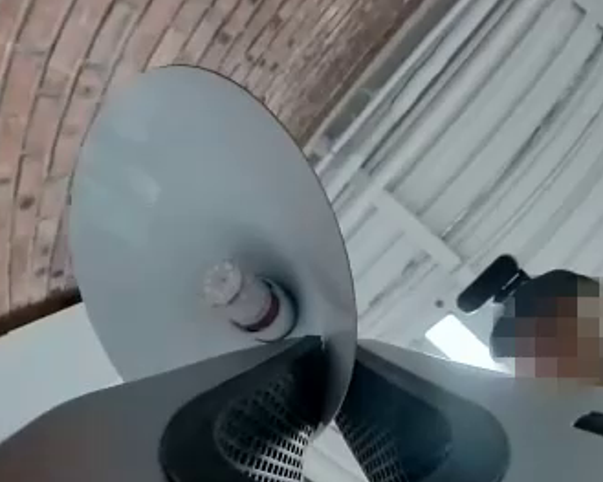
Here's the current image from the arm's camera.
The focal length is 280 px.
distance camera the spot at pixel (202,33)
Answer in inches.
About 17.8 inches.

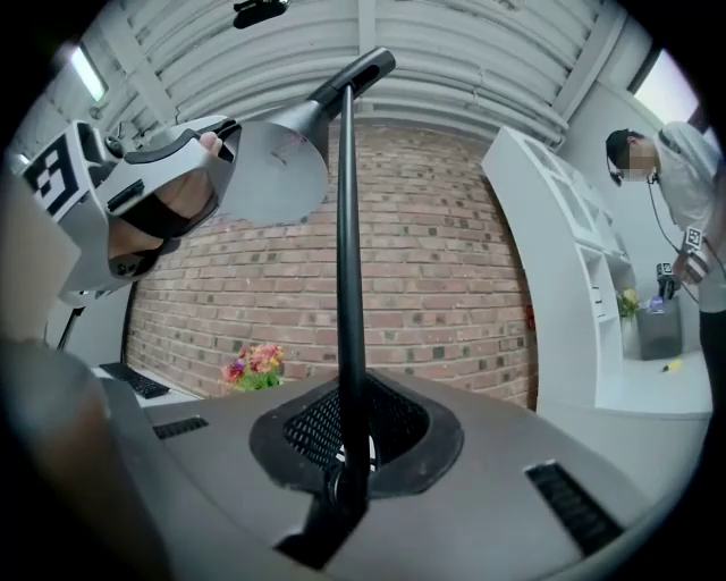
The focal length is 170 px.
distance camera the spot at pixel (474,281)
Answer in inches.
About 23.5 inches.

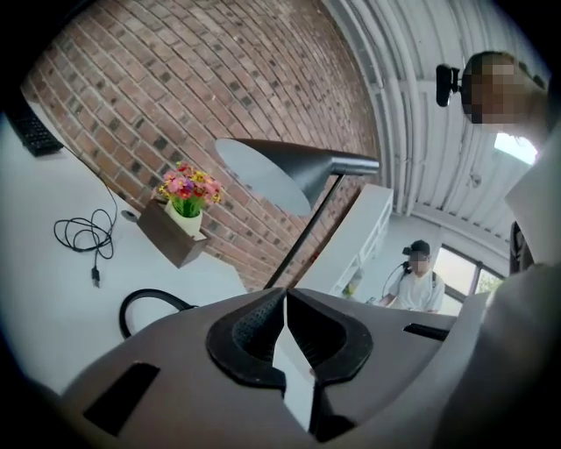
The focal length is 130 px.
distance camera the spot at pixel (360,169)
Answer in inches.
About 8.9 inches.

